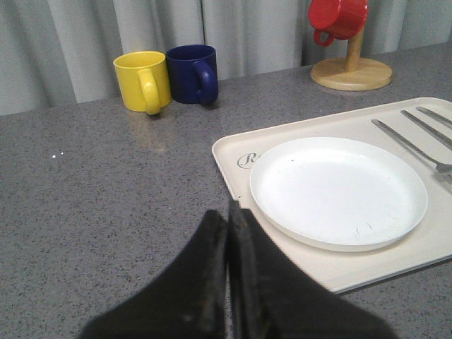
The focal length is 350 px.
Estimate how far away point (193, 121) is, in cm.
56.2
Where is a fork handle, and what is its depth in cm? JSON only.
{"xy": [376, 121], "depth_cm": 51.8}
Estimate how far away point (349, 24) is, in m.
0.56
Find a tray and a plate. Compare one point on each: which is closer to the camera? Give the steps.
Tray: at (341, 271), depth ~ 31.2 cm
Plate: at (336, 193), depth ~ 39.4 cm
Compare the depths: 31.2 < 39.4
Closer to the camera: tray
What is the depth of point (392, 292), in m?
0.29
